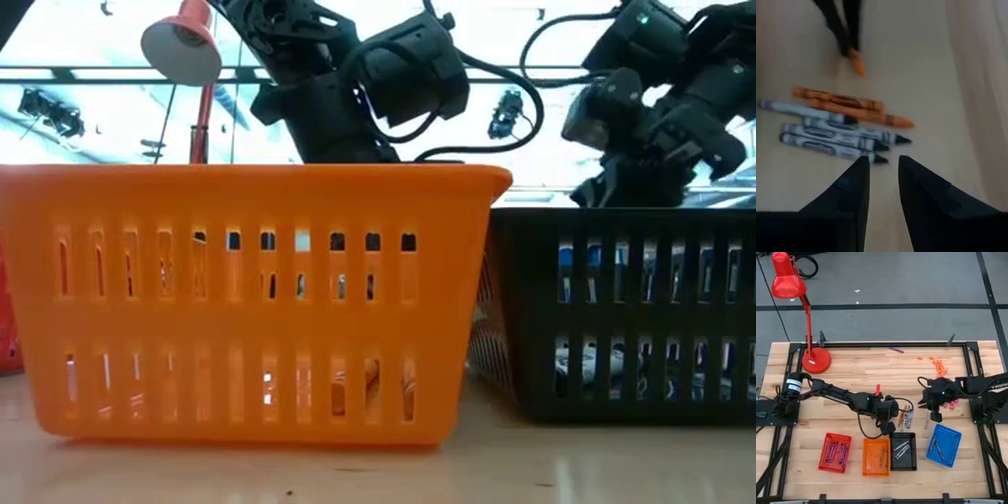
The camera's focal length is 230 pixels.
[request] In the direction the fingers point, how far is the loose crayons seen at x=839, y=125 ahead of the jaws?
[reply] 8.2 centimeters
[request] Left/right offset of the loose crayons seen at x=839, y=125 with respect to the end effector?
[reply] 3.0 centimeters to the left
